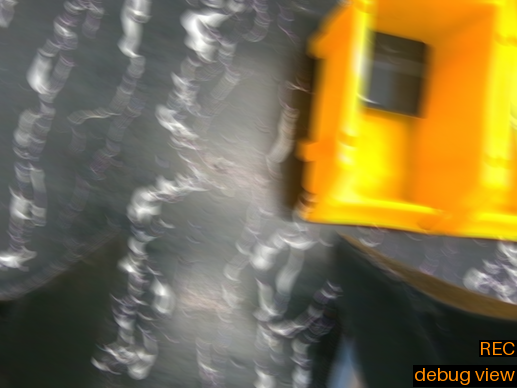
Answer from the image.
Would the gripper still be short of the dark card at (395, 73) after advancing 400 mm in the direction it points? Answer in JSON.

{"answer": false}

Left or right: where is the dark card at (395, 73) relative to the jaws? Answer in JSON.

{"answer": "right"}

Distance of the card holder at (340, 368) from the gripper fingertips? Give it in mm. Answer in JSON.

{"answer_mm": 219}

